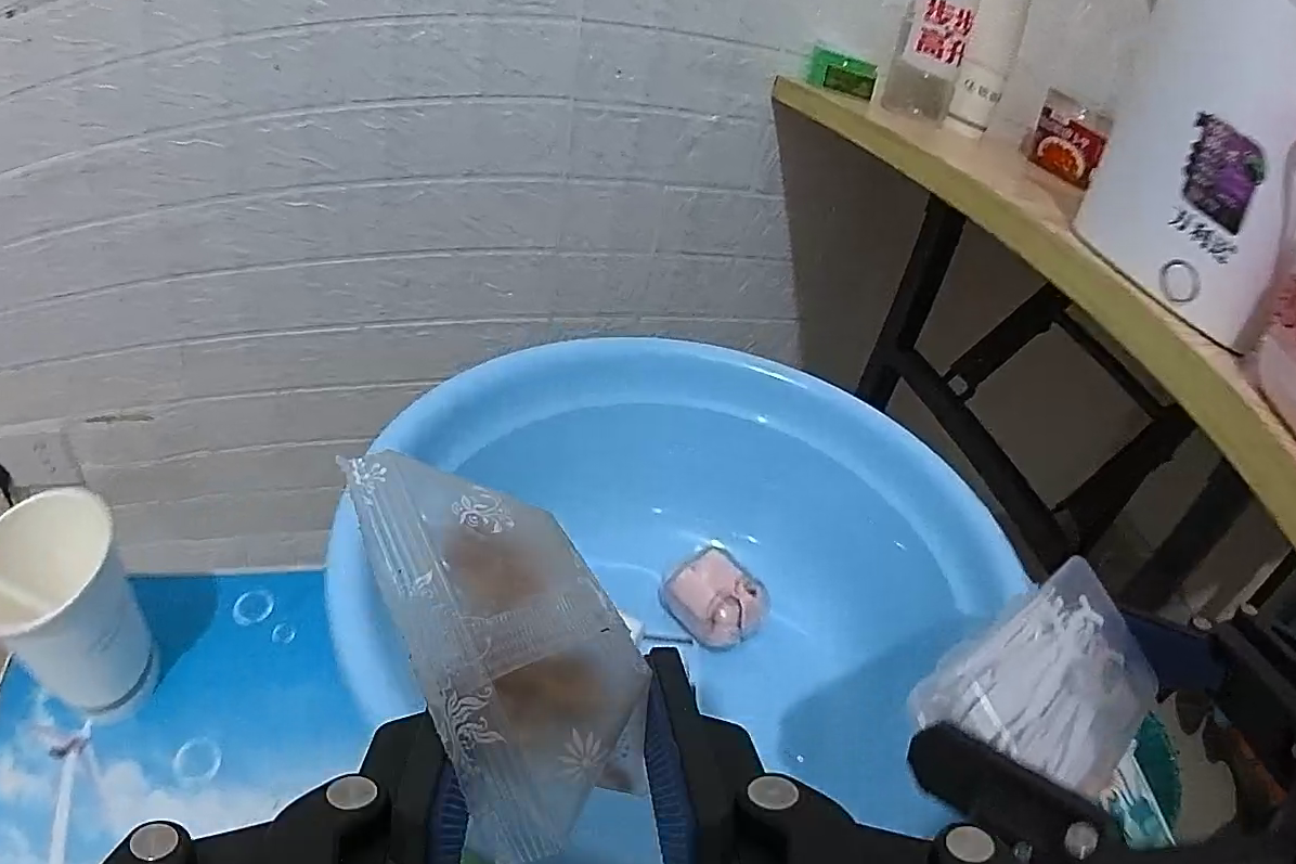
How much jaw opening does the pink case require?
approximately 4.6cm
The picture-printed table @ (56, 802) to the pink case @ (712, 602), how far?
approximately 30.3cm
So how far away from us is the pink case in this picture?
approximately 28.6cm
